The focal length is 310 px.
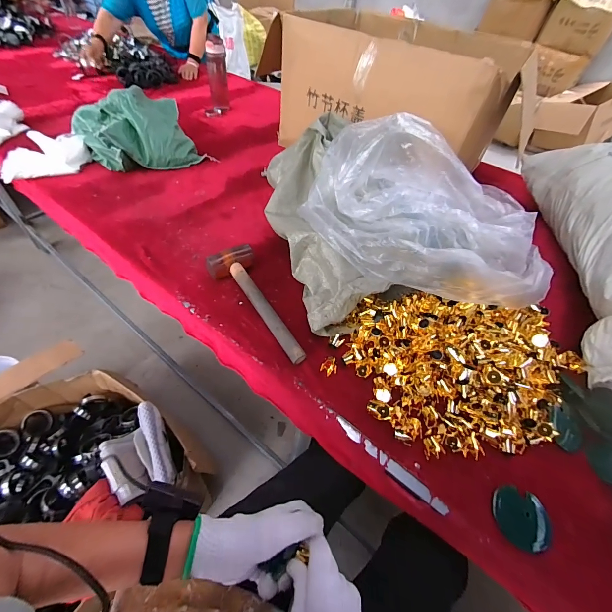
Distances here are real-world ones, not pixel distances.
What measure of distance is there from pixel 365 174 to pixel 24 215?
1.783m

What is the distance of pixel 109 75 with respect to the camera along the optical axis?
1.551 metres

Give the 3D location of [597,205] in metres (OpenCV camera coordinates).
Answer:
(0.677, -0.235, 0.715)

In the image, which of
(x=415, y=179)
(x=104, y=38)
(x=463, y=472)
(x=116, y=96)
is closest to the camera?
(x=463, y=472)

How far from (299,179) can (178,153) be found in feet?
1.516

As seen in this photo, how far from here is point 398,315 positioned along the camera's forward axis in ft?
2.067

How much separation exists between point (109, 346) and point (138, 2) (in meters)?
1.768

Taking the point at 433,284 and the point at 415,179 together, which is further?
the point at 415,179

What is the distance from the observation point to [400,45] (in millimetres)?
768

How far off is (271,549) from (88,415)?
833mm

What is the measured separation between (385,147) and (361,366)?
433 millimetres

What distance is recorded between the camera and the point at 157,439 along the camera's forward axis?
74.4cm

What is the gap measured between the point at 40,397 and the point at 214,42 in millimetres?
1392

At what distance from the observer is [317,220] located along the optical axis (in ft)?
2.145

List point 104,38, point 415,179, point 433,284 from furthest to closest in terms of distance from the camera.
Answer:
point 104,38
point 415,179
point 433,284

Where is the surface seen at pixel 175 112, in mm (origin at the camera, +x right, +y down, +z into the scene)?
(-463, -687, 1078)

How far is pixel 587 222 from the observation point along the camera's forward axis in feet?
2.368

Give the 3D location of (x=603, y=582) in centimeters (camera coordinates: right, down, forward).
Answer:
(40.5, 37.6, 43.0)

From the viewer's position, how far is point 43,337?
4.455 ft

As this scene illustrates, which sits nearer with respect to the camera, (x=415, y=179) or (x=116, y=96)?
(x=415, y=179)

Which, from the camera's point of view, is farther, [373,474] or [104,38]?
[104,38]

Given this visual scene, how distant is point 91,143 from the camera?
92.1 cm

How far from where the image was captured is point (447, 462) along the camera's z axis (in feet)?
1.561
